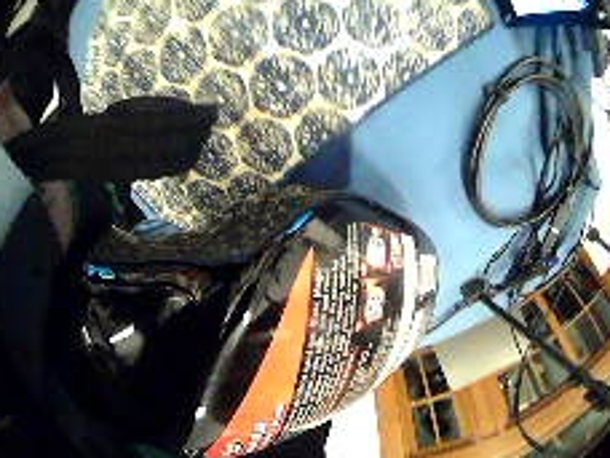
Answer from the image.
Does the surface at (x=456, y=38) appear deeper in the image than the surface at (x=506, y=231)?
no
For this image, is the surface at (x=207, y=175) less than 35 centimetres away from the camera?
yes
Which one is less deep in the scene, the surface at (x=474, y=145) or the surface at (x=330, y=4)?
the surface at (x=330, y=4)
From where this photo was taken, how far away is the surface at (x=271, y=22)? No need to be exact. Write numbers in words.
eight centimetres
